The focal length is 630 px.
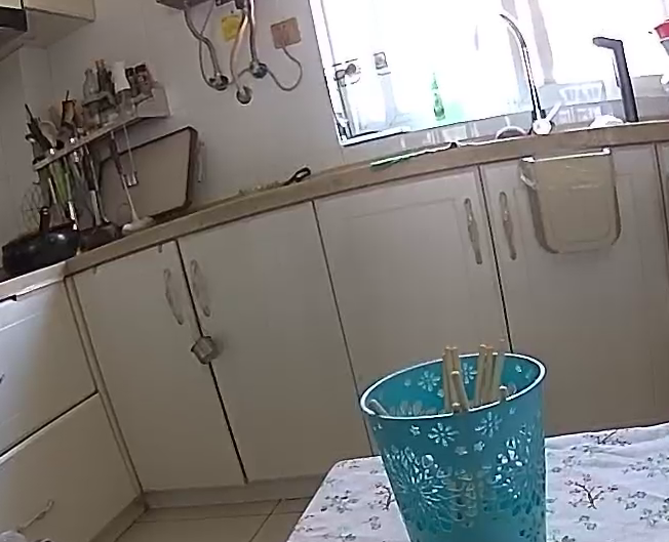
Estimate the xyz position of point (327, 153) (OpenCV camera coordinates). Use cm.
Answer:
(-2.7, -36.6, 193.2)

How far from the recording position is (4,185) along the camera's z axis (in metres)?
2.09

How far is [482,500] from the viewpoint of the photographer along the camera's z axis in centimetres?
38.5

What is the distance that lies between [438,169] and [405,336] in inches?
14.73

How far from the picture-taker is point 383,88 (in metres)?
1.90

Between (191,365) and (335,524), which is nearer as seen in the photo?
(335,524)

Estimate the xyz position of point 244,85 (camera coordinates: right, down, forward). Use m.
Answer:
(-0.296, -0.604, 1.963)

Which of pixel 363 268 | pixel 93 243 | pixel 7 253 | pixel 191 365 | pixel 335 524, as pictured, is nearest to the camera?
pixel 335 524

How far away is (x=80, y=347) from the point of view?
164.3 centimetres

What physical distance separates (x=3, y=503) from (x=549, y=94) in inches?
70.23

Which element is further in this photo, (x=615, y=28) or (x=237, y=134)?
(x=237, y=134)

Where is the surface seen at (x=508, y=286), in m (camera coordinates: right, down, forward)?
(0.360, 0.026, 1.291)

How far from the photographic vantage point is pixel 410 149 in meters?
1.86

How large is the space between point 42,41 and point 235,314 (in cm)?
143.0

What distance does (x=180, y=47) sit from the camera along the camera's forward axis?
1.99 metres

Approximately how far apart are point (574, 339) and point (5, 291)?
1.33 meters

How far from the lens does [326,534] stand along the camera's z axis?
554mm

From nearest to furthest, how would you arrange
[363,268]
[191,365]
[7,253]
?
[363,268] < [191,365] < [7,253]

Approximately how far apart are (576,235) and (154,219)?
1.25 m

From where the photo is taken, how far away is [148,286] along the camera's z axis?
1567 mm

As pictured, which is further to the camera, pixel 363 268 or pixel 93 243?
pixel 93 243

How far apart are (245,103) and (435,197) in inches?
35.84

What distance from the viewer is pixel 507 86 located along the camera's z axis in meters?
1.78
